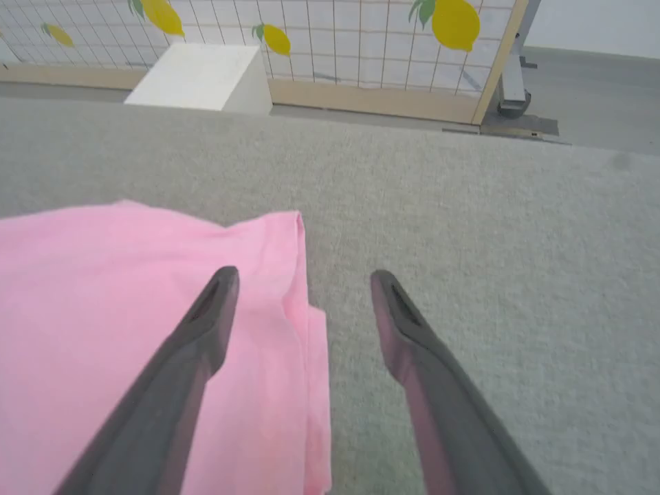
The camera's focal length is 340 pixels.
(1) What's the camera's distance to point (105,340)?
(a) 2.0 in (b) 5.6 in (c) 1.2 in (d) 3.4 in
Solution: (b)
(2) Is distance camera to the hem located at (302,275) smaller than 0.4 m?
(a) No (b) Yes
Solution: (b)
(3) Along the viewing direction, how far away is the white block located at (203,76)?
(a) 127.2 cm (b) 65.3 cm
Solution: (b)
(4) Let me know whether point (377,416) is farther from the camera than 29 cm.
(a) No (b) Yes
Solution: (a)
